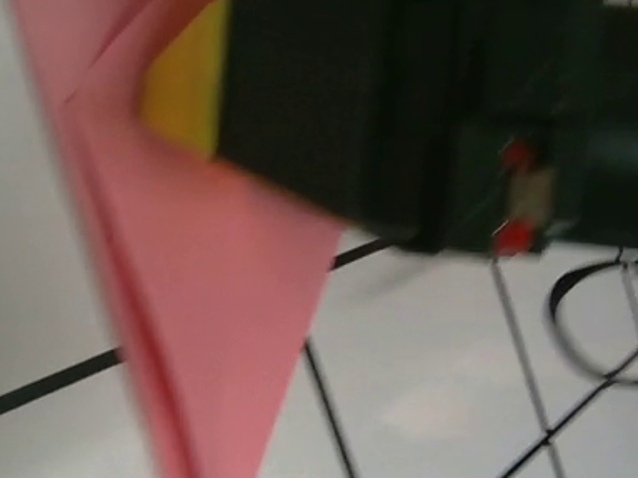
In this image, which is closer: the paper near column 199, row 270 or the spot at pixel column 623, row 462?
Looking at the paper near column 199, row 270 and the spot at pixel column 623, row 462, the camera sits closer to the paper near column 199, row 270.
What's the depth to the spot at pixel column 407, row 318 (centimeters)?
The z-distance from the camera to the spot at pixel column 407, row 318 is 22.6 cm.
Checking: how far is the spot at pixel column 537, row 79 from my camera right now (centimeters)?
The spot at pixel column 537, row 79 lies at roughly 11.4 cm from the camera.
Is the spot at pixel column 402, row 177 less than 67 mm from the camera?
nope
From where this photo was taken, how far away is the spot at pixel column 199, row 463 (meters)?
Measured from the camera, the spot at pixel column 199, row 463 is 0.168 m away.
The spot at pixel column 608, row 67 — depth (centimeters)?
The depth of the spot at pixel column 608, row 67 is 13.2 cm.
